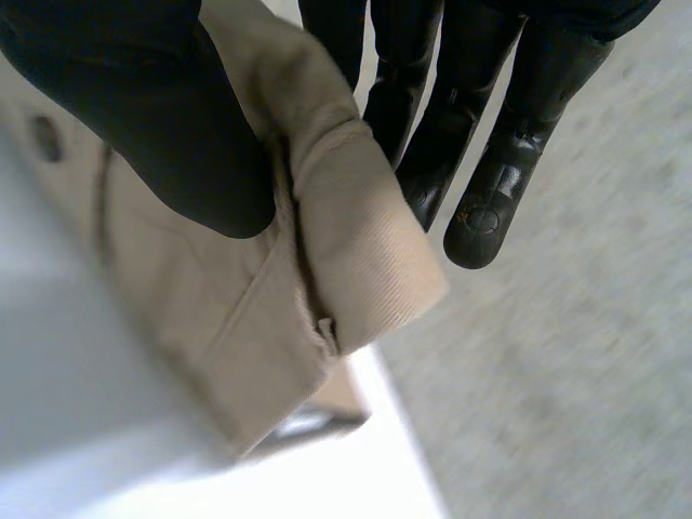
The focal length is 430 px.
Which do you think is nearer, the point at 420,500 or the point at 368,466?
the point at 368,466

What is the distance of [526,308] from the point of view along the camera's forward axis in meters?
0.511

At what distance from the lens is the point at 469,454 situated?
513 mm

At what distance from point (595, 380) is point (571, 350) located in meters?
0.039

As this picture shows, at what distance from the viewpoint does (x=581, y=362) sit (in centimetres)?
48.6

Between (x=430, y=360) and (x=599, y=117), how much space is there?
360 mm

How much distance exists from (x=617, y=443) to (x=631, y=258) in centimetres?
20.7

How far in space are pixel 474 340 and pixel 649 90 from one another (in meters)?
0.359

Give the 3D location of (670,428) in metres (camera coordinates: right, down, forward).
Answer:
(0.353, 0.186, 0.454)

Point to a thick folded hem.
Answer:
[347, 238]

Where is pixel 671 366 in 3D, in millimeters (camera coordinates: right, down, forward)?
(359, 120, 459)

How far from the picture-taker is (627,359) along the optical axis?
1.551 ft

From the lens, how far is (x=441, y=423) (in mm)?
527

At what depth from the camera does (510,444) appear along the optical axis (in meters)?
0.500

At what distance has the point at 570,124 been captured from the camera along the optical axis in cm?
51.7

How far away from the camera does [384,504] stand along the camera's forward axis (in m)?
0.420
